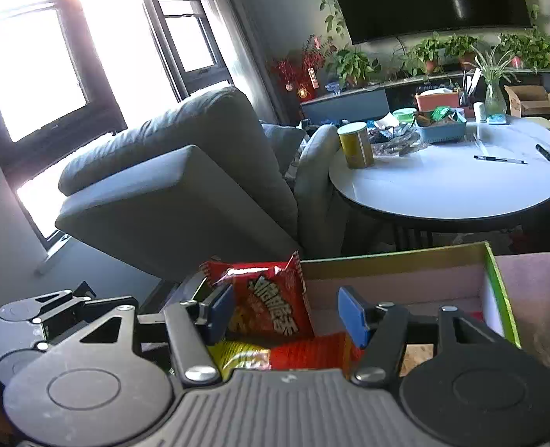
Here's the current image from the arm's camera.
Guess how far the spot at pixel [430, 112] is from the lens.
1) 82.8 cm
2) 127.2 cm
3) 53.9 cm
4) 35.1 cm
1) 82.8 cm
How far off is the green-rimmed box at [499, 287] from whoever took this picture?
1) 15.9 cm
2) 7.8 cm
1) 15.9 cm
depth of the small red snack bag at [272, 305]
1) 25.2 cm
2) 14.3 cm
1) 25.2 cm
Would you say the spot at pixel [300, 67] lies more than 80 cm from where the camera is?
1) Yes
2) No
1) Yes
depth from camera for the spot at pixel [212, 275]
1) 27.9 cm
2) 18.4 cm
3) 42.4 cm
1) 27.9 cm
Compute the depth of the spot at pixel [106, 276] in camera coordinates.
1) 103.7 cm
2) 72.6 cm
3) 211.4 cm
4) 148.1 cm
1) 103.7 cm
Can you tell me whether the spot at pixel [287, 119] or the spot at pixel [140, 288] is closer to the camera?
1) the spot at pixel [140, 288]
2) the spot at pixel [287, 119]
1) the spot at pixel [140, 288]
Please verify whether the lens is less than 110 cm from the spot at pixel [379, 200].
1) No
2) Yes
2) Yes
